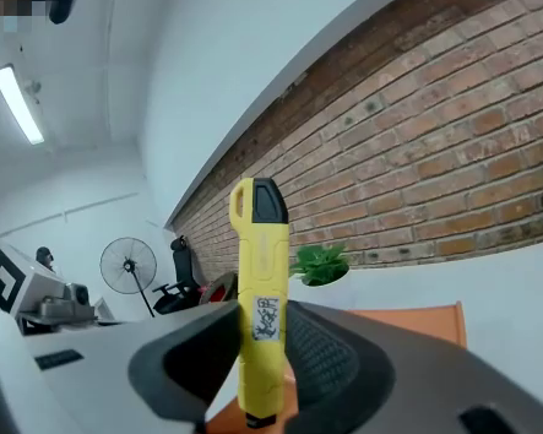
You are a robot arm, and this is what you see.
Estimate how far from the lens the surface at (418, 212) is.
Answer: About 0.49m.
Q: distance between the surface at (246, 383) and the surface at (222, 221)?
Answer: About 1.39m.
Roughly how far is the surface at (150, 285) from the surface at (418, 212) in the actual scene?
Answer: About 3.24m.
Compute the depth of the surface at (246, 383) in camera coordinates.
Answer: About 0.10m.
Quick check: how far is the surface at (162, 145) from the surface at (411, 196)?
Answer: About 2.06m.
